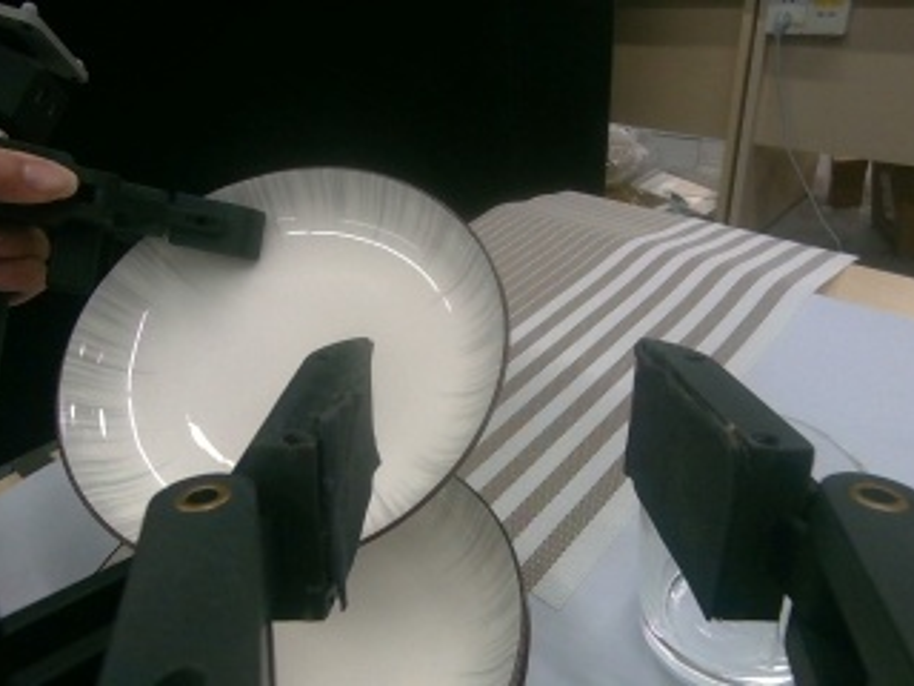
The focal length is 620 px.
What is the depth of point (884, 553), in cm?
5.7
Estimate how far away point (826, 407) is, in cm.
34.4
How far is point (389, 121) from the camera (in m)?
1.229
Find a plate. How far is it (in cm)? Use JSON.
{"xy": [201, 324], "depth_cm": 29.2}
